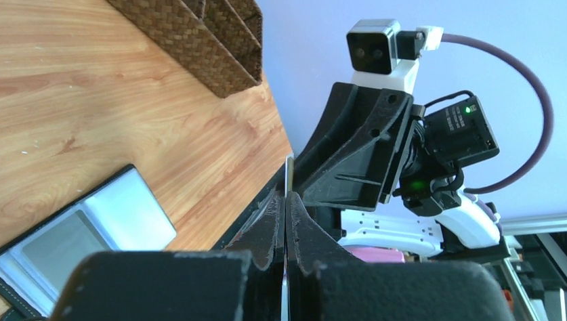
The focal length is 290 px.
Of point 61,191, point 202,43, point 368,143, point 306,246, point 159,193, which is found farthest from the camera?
point 202,43

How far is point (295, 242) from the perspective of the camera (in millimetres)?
85

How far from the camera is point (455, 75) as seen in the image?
62.7 centimetres

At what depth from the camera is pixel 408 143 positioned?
0.249 m

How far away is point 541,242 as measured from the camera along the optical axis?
316.3 cm

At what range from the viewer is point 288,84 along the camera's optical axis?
75.6cm

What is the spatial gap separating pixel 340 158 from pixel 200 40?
29.7cm

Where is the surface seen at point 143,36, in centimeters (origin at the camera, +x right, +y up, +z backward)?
(-19.0, 16.7, -39.9)

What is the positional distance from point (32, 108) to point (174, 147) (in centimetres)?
16.3

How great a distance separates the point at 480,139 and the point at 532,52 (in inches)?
18.89

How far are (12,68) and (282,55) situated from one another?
1.824 feet

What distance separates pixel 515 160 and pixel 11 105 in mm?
879

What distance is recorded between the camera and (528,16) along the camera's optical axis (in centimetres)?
55.0

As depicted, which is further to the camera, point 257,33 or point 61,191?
point 257,33

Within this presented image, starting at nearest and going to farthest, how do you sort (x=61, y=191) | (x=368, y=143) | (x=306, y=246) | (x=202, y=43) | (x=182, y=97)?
(x=306, y=246)
(x=368, y=143)
(x=61, y=191)
(x=202, y=43)
(x=182, y=97)

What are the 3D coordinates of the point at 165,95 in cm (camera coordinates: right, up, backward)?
(-16.5, 9.1, -41.4)

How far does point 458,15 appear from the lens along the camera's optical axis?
1.918 ft

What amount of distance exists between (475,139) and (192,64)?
0.388 m

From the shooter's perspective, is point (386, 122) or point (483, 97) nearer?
point (386, 122)

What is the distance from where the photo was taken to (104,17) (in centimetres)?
35.0

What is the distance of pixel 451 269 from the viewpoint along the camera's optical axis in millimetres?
33

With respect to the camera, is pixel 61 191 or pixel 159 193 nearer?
pixel 61 191

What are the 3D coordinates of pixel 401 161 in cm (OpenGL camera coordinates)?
(10.1, -0.1, -25.0)
